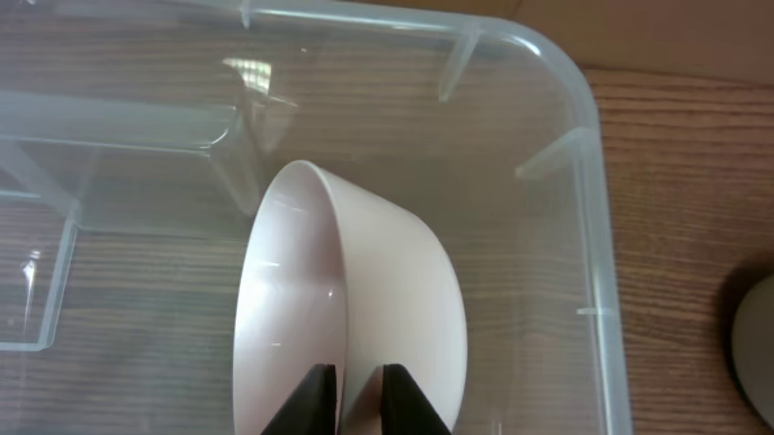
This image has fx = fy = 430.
- Up or down relative to the camera picture to get the arm pointing at the pale pink bowl located at [368, 315]?
- Up.
- What's the horizontal offset of the pale pink bowl located at [368, 315] from the tool tip in this view? A rough figure will do. Don't use digits.
- Four millimetres to the right.
- Going 23 millimetres along the direction the fingers point: short of the pale pink bowl located at [368, 315] still? Yes or no?
- No.
